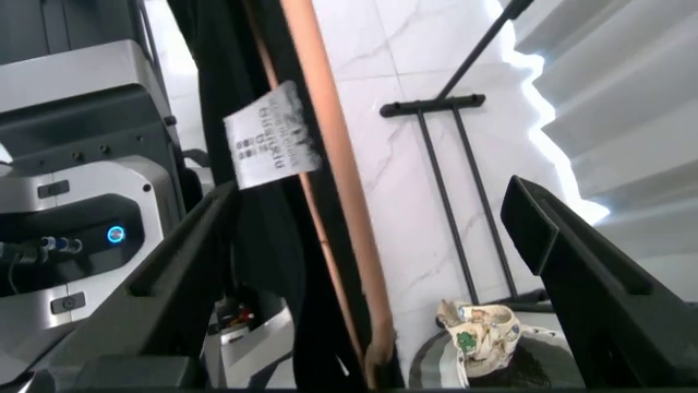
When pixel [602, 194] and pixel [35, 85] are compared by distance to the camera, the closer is pixel [35, 85].
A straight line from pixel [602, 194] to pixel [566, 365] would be 63 cm long.
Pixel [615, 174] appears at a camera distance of 114 cm.
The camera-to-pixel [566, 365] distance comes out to 85 cm.
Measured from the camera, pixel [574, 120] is 123 cm away.
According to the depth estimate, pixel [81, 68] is 34 cm from the camera.
